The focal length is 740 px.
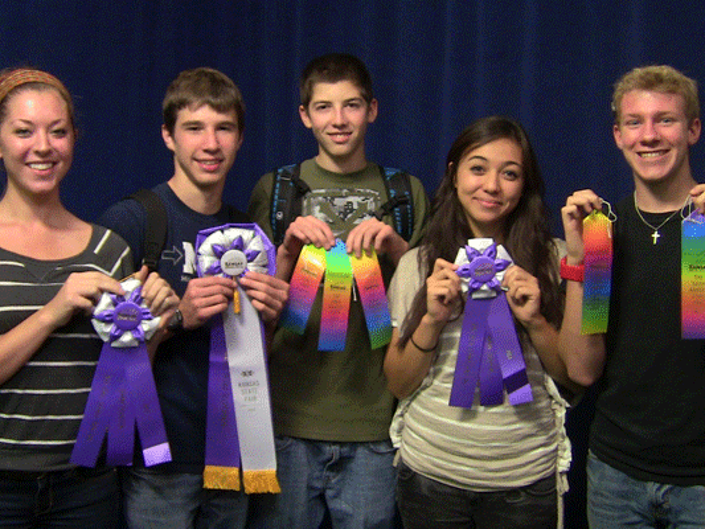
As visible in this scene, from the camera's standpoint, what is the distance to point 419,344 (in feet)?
5.16

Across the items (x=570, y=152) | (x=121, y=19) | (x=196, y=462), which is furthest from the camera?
(x=121, y=19)

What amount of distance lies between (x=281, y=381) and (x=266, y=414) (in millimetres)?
144

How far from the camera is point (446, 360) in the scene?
1620 millimetres

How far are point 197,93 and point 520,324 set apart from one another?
91 cm

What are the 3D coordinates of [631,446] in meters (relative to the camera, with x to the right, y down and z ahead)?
(0.57, 0.37, 1.52)

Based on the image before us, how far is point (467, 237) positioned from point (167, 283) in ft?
2.26

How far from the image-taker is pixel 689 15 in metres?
1.97

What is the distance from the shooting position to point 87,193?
2.54 meters

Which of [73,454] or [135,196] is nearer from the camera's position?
[73,454]

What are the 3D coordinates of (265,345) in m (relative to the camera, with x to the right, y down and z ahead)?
(-0.20, 0.18, 1.65)

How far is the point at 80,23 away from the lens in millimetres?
2467

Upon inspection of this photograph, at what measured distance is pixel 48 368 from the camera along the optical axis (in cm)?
138

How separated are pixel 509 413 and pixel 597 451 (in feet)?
0.71

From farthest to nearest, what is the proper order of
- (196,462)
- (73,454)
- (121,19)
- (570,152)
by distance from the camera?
1. (121,19)
2. (570,152)
3. (196,462)
4. (73,454)

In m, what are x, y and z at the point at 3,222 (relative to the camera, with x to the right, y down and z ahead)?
(-0.68, -0.08, 1.43)

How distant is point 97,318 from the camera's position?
1.40m

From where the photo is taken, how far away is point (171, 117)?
1.75 m

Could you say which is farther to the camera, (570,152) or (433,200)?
(570,152)

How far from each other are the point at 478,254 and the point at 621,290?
0.32 m

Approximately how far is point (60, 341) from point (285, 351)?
0.56 metres

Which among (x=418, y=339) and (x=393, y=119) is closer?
(x=418, y=339)

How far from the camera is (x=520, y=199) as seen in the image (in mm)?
1721
